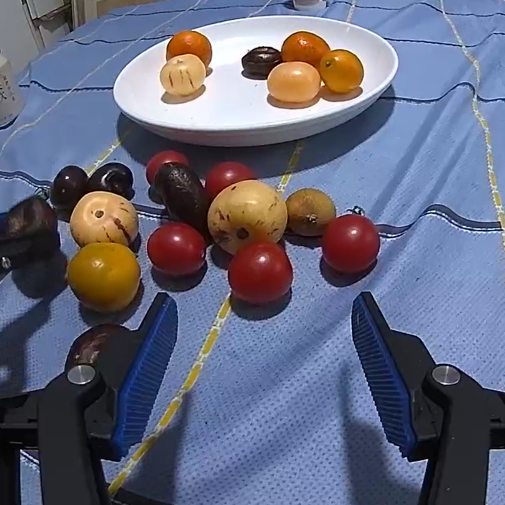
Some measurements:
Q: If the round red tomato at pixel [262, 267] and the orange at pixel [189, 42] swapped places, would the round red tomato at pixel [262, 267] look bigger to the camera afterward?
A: no
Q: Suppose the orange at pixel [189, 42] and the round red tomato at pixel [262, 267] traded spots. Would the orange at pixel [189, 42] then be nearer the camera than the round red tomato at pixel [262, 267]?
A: yes
